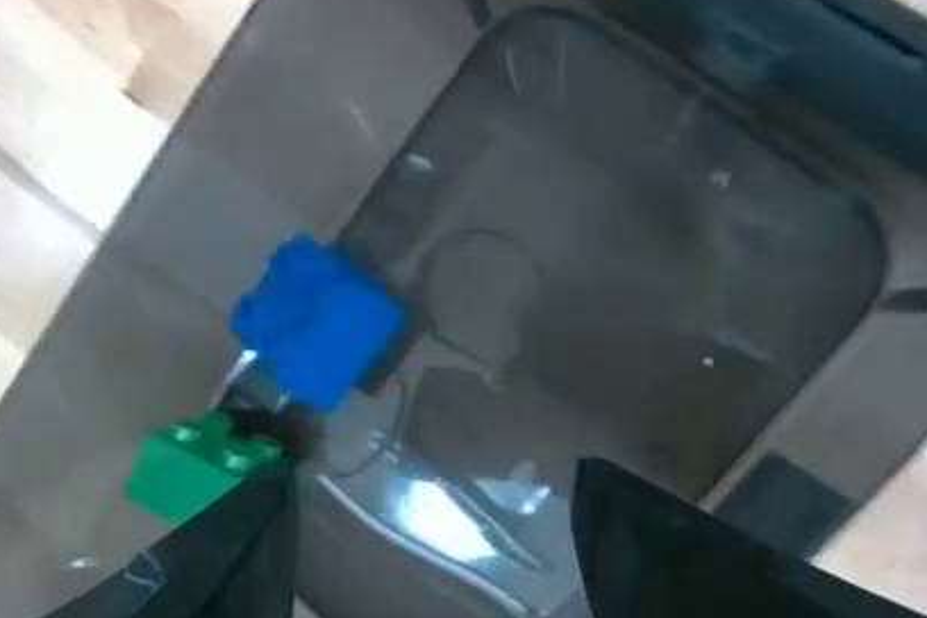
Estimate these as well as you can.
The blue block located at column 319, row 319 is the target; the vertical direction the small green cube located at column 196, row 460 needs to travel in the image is up.
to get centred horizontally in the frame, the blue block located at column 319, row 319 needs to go right.
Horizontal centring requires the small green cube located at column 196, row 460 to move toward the right.
